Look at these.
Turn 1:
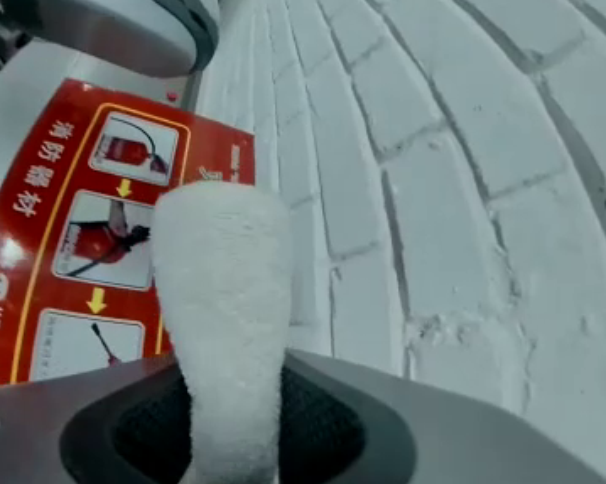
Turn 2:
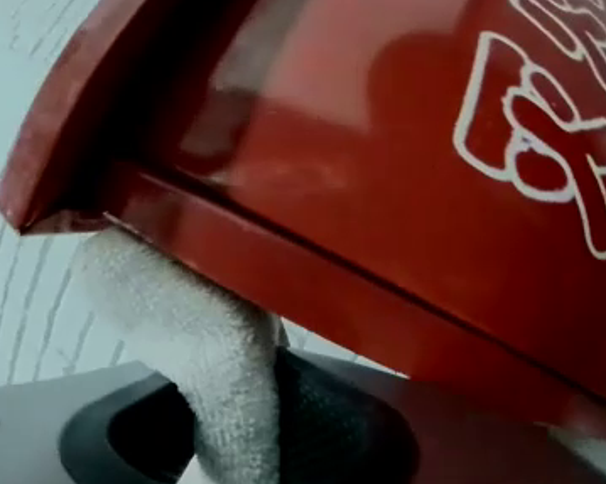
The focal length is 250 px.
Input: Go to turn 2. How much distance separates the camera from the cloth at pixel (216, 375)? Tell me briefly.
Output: It's 7.3 cm away.
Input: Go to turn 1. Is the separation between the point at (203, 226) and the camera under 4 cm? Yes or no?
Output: no
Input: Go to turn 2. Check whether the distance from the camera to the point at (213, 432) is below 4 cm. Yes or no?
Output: no
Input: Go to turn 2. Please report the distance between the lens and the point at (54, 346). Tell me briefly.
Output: Approximately 26.6 cm.
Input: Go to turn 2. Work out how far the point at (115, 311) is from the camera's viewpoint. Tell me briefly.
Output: I'd say 6.9 cm.
